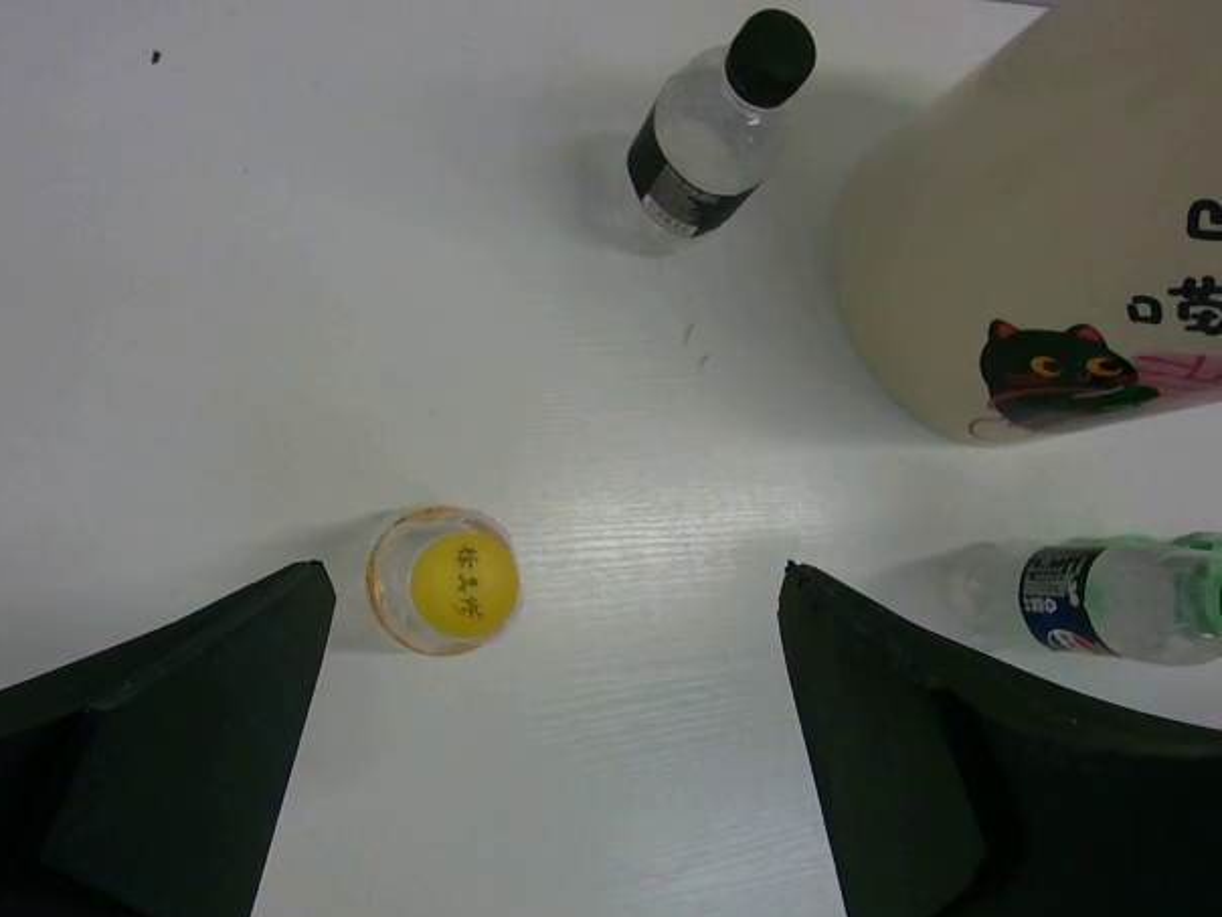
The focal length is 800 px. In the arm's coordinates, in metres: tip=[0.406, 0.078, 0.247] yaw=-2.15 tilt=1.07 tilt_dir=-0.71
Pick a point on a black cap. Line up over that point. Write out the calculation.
Black cap: pixel (773, 51)
Going straight down, the gripper lands at: (484, 602)
Gap right in the image ≈ 0.106 m
Gap up in the image ≈ 0.207 m
Image right, in the arm's axes = (cos(yaw), sin(yaw)) = (cos(-2.15), sin(-2.15)) = (-0.547, -0.837)
Image up, in the arm's axes = (-sin(yaw), cos(yaw)) = (0.837, -0.547)
Move = gap right · image right + gap up · image up = 0.106 · (-0.547, -0.837) + 0.207 · (0.837, -0.547) = (0.115, -0.202) m
New position = tip + move = (0.406, 0.078) + (0.115, -0.202) = (0.521, -0.124) m
Distance to move = √(0.115² + (-0.202)²) = 0.232 m
Lined up to begin with (within 0.02 m)? 0.232 ≥ 0.02, so no
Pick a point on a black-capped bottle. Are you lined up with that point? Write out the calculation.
Black-capped bottle: pixel (711, 140)
Going straight down, the gripper lands at: (484, 602)
Gap right in the image ≈ 0.098 m
Gap up in the image ≈ 0.194 m
Image right, in the arm's axes = (cos(yaw), sin(yaw)) = (cos(-2.15), sin(-2.15)) = (-0.547, -0.837)
Image up, in the arm's axes = (-sin(yaw), cos(yaw)) = (0.837, -0.547)
Move = gap right · image right + gap up · image up = 0.098 · (-0.547, -0.837) + 0.194 · (0.837, -0.547) = (0.109, -0.188) m
New position = tip + move = (0.406, 0.078) + (0.109, -0.188) = (0.515, -0.110) m
Distance to move = √(0.109² + (-0.188)²) = 0.217 m
Lined up (within 0.02 m)? 0.217 ≥ 0.02, so no
